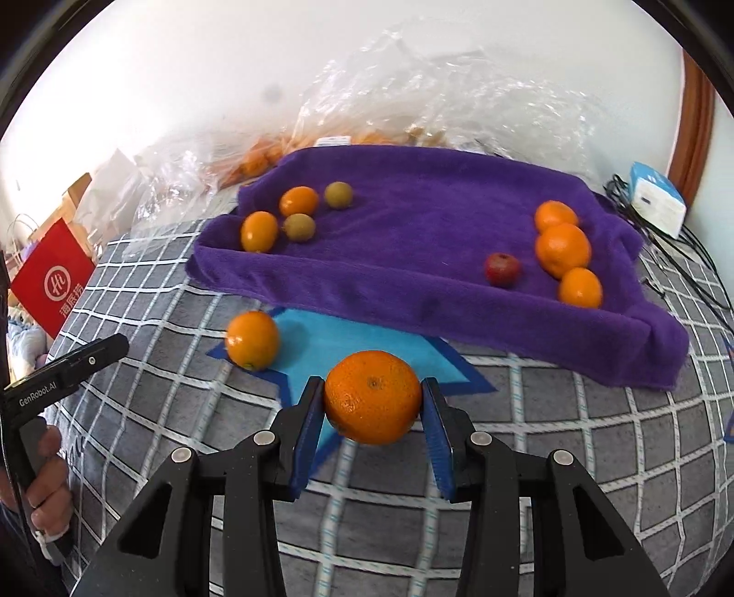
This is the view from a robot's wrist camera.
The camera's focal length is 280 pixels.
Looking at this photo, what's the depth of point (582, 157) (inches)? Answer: Point (582, 157) sits about 10.3 inches away.
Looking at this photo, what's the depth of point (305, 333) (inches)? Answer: Point (305, 333) sits about 6.7 inches away.
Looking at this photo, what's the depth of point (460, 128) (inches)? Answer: Point (460, 128) sits about 10.9 inches away.
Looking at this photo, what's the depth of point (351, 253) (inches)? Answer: Point (351, 253) sits about 8.1 inches away.
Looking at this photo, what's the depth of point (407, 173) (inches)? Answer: Point (407, 173) sits about 10.9 inches away.
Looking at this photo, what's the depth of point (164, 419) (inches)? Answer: Point (164, 419) sits about 5.3 inches away.
